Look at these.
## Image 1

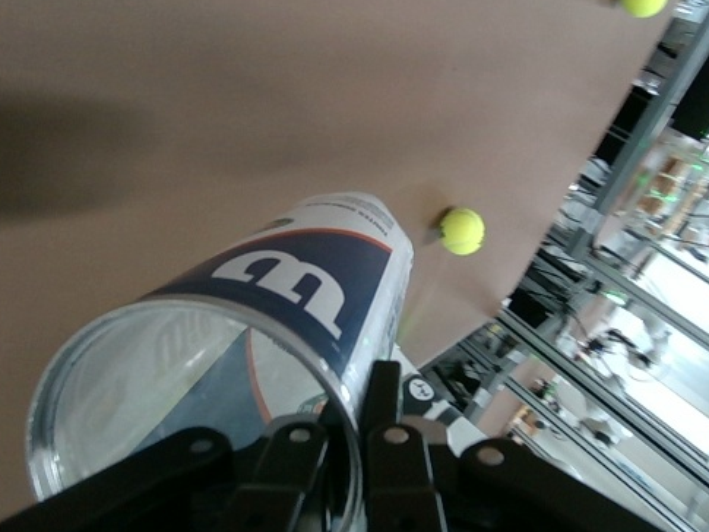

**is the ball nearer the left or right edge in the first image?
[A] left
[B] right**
B

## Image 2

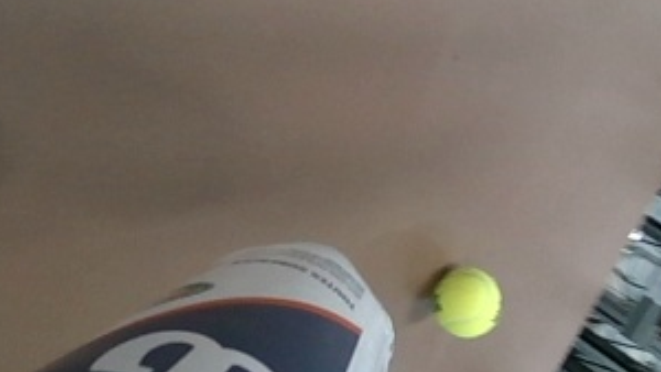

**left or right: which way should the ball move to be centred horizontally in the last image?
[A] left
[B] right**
A

